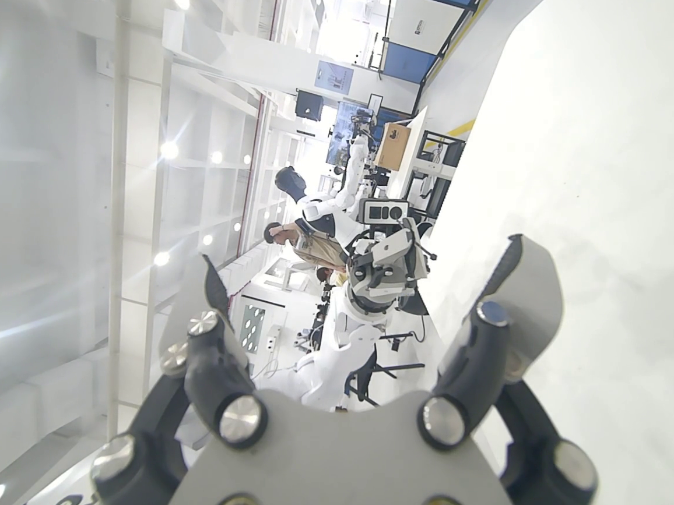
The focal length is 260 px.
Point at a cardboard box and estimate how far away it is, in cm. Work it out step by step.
Pixel: (395, 138)
Endpoints: (387, 169), (398, 125)
Span in pixels = √((398 - 387)² + (169 - 125)²) = 45 px
Physical span ≈ 29.8 cm
Depth = focal length × physical span / span in pixels = 260 × 29.8 / 45 = 172.2 cm
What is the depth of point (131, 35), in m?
2.941
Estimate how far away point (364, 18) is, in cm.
454.5
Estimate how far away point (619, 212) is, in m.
0.213
